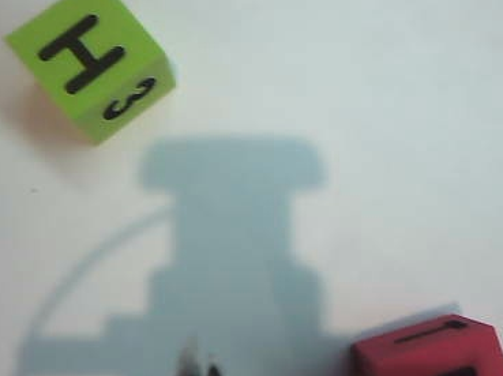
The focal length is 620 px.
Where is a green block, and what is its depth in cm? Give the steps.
Location: (93, 57)
Opposite edges: (52, 5), (139, 114)
Apparent size = √((139 − 52)² + (114 − 5)²) = 139 px
Real size ≈ 6.5 cm
Distance from the camera = focal length × real size / apparent size = 620 × 6.5 / 139 = 29.0 cm
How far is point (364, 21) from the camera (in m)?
0.334
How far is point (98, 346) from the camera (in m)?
0.292
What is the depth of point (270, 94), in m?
0.323
